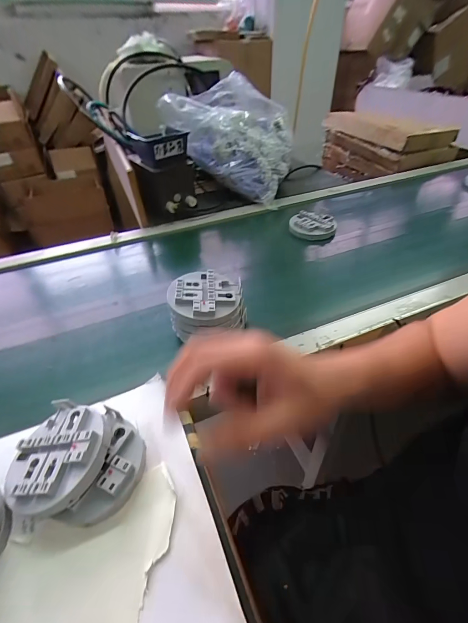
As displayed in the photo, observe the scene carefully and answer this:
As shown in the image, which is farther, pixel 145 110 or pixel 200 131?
pixel 145 110

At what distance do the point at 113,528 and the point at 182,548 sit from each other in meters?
0.069

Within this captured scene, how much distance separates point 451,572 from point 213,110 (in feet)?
3.013

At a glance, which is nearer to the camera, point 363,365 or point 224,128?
point 363,365

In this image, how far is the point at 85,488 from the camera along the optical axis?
28.3 cm

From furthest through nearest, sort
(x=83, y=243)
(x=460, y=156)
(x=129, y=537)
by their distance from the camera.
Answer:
(x=460, y=156) → (x=83, y=243) → (x=129, y=537)

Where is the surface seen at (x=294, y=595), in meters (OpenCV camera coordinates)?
(0.077, 0.361, 0.390)

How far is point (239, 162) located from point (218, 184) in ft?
0.350

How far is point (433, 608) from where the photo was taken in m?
0.279

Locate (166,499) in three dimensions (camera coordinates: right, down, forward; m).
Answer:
(-0.065, 0.182, 0.298)

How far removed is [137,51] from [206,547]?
1207mm

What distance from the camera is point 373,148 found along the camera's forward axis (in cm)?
102.5

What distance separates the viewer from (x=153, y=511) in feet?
0.964

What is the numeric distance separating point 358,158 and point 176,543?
123.0cm

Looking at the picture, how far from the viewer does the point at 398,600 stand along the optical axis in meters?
0.295

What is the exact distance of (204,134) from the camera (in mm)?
813

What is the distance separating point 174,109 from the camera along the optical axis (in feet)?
2.465

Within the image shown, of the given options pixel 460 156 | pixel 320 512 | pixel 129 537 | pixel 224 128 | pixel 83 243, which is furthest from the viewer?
pixel 460 156

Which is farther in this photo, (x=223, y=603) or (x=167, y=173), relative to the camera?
(x=167, y=173)

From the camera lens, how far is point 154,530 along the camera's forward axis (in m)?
0.282

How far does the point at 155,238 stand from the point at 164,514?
0.563 m

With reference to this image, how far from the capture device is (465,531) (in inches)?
12.05

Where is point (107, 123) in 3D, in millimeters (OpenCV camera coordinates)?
(-413, -614, 1003)
